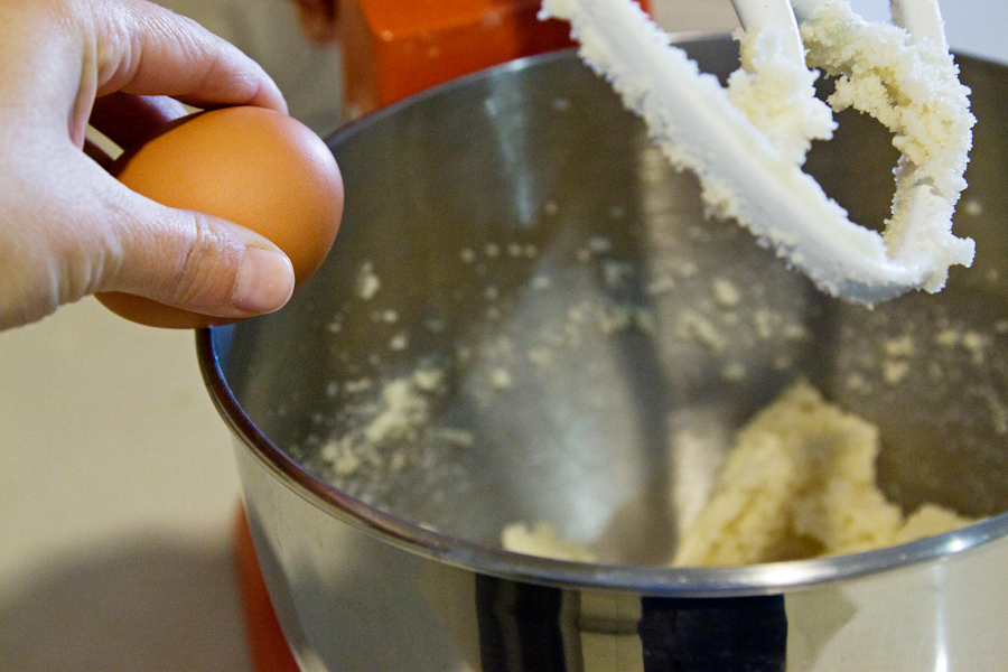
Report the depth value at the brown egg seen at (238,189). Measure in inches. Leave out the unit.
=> 10.4
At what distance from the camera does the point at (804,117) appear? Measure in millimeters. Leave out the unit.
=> 234
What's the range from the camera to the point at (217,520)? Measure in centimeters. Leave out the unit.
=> 36.0
